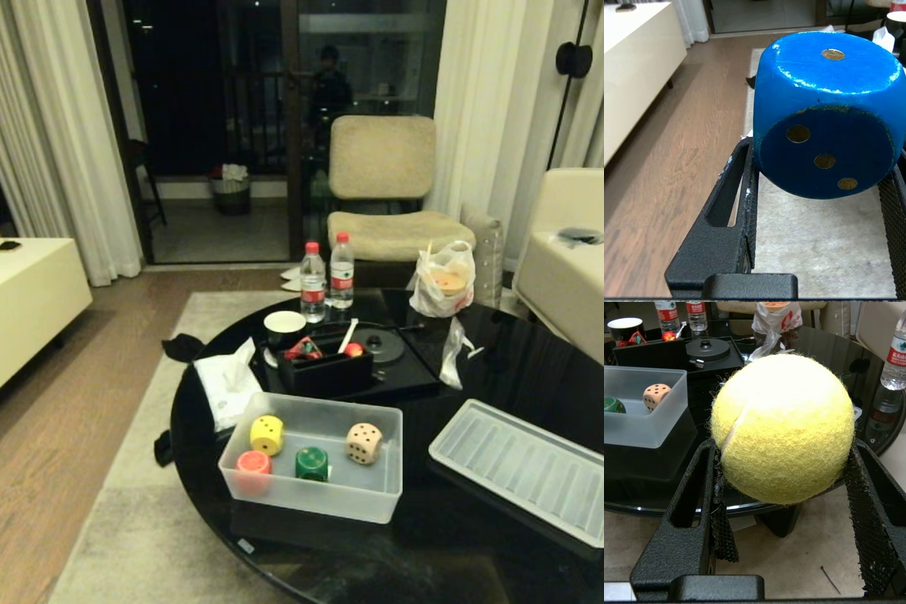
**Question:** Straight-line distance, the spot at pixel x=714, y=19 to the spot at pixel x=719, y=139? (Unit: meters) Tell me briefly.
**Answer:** ~1.8 m

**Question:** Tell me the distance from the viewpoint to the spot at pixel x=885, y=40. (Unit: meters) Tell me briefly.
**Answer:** Estimated at 0.6 m.

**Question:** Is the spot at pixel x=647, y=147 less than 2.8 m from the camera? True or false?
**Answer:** True

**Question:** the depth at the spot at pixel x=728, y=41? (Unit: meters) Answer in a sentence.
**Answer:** Its depth is about 2.2 m.

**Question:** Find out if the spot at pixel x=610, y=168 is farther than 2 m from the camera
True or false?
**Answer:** False

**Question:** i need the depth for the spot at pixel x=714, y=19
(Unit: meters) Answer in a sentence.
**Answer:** That's 2.6 m.

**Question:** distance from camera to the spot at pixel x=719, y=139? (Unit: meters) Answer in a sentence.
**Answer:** The depth is 1.2 m.

